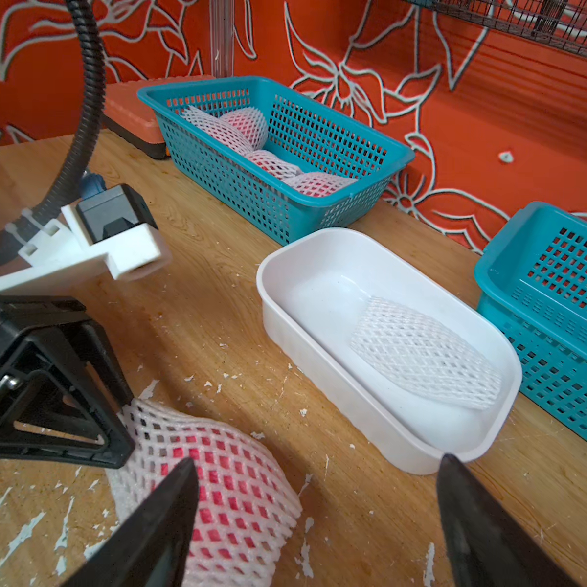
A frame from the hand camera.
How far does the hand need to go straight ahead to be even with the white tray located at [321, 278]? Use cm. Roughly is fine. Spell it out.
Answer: thirty-one centimetres
